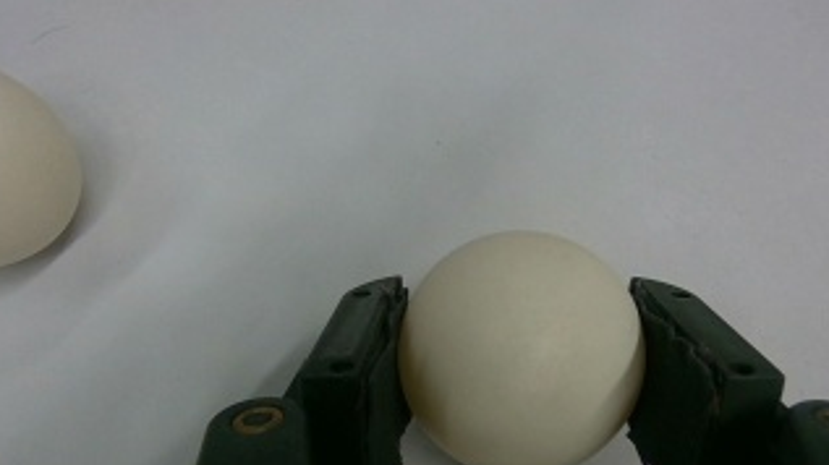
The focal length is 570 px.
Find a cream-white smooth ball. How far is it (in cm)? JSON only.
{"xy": [521, 338], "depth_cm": 6.9}
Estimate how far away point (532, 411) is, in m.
0.068
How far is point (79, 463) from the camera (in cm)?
11.2
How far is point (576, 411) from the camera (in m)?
0.069
